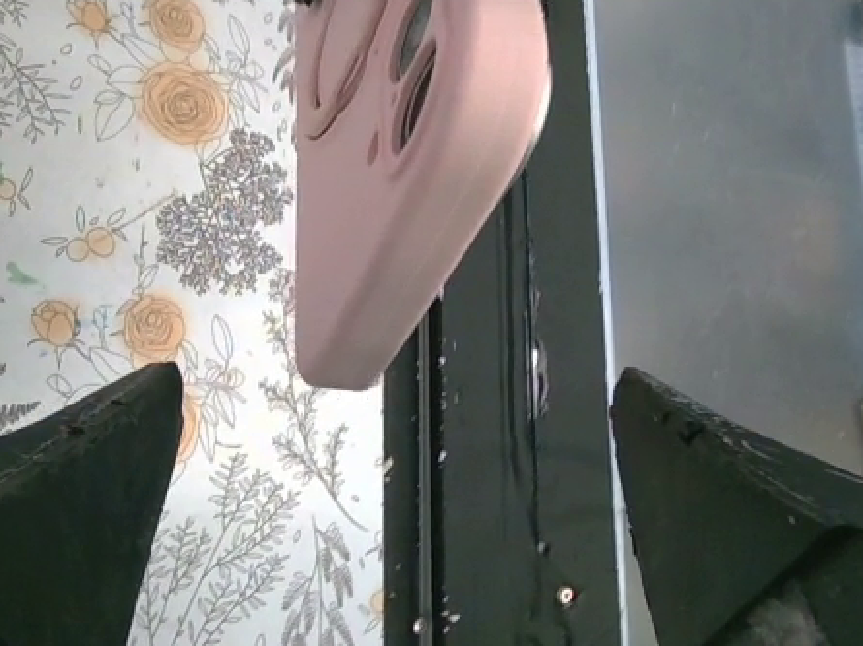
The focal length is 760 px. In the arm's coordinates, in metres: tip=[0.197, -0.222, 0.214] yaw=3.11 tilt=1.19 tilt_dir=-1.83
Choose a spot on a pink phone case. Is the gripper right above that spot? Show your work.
Pink phone case: pixel (419, 115)
Going straight down, the gripper lands at: (155, 440)
Offset right in the picture: about -0.024 m (measured parallel to the ground, though from here the point appears right of the landing spot)
Offset up in the picture: about 0.030 m
Picture right, in the arm's axes = (cos(yaw), sin(yaw)) = (cos(3.11), sin(3.11)) = (-1.000, 0.032)
Picture up, in the arm's axes = (-sin(yaw), cos(yaw)) = (-0.032, -1.000)
Move = offset right * picture right + offset up * picture up = -0.024 * (-1.000, 0.032) + 0.030 * (-0.032, -1.000) = (0.023, -0.031) m
New position = tip + move = (0.197, -0.222) + (0.023, -0.031) = (0.220, -0.253) m
Distance to move = sqrt(0.023^2 + (-0.031)^2) = 0.039 m
Lined up (within 0.02 m)? 0.039 >= 0.02, so no
